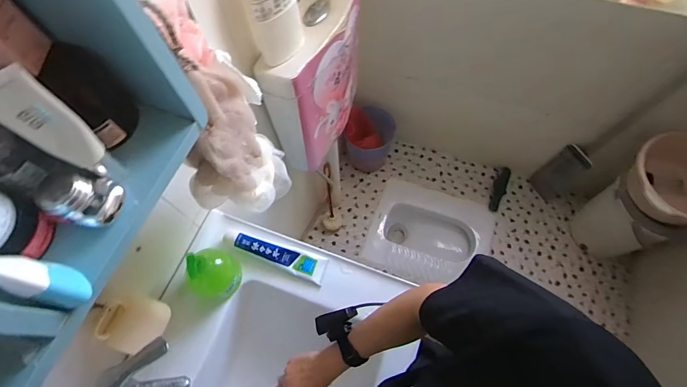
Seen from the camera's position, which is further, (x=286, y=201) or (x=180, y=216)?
(x=286, y=201)

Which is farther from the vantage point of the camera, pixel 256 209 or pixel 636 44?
pixel 636 44

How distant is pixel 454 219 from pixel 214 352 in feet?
3.85

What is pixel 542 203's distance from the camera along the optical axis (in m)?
1.55

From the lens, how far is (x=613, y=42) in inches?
42.76

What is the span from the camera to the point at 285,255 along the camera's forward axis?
712 mm

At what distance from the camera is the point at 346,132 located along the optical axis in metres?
1.56

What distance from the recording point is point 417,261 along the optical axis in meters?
1.51

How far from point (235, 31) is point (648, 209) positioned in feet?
4.04

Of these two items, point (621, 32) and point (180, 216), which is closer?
point (180, 216)

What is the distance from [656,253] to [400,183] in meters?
0.94

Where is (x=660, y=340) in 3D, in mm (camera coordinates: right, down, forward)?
(1137, 528, 1293)

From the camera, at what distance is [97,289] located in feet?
1.02

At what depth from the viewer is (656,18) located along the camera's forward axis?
88.1cm

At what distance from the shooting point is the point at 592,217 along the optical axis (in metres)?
1.30

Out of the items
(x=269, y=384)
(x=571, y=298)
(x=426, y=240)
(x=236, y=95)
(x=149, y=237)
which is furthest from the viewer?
(x=426, y=240)

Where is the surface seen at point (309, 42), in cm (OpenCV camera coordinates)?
(-7.0, -31.0, 74.2)

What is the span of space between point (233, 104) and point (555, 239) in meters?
1.48

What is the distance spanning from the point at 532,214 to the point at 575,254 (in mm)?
219

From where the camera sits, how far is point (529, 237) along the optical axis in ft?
4.95

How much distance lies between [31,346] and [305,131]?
663 millimetres

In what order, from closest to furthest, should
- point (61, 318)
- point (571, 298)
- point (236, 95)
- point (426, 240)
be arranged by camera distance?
point (61, 318)
point (236, 95)
point (571, 298)
point (426, 240)

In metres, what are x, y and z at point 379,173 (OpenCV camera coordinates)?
(0.169, -0.095, 1.695)
